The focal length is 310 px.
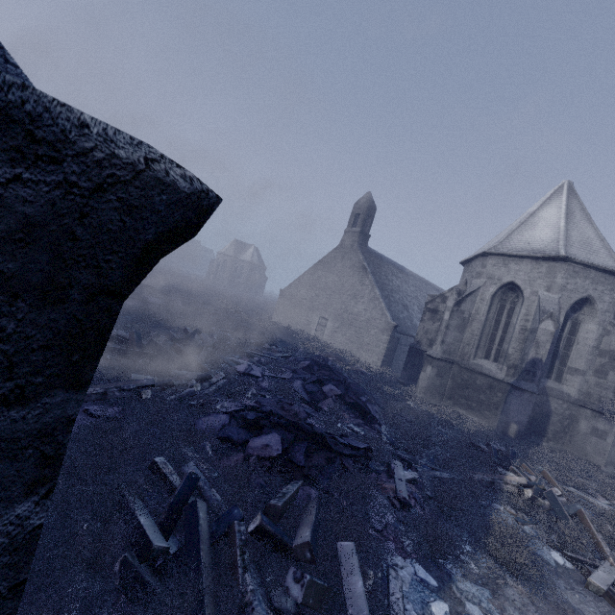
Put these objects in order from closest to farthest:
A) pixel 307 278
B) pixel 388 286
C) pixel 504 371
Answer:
pixel 504 371
pixel 388 286
pixel 307 278

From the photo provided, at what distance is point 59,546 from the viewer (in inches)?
109

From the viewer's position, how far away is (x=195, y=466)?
4.13m

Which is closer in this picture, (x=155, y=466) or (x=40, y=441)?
(x=40, y=441)

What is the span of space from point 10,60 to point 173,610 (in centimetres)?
348

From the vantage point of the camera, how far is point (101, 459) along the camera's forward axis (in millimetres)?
3936

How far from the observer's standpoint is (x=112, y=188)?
77 centimetres

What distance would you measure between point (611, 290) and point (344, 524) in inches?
566

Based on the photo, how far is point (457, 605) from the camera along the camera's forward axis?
12.4ft

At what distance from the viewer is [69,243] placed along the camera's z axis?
0.74 m

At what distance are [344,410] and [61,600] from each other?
6.98 m

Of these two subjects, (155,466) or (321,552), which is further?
(155,466)

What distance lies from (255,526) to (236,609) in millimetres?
750

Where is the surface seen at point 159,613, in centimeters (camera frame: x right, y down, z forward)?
(-121, 249, 250)

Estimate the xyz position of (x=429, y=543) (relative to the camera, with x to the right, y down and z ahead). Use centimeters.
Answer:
(179, 346, 452)

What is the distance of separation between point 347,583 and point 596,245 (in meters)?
16.0

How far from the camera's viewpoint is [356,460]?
640 centimetres

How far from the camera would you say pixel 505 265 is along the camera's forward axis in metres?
13.4

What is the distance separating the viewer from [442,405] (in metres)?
12.6

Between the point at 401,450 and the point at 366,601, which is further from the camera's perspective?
the point at 401,450

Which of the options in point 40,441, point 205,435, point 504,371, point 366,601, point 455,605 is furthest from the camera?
point 504,371

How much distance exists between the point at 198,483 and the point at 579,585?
616 centimetres

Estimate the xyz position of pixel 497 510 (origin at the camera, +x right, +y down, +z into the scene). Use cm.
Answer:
(380, 407, 616)
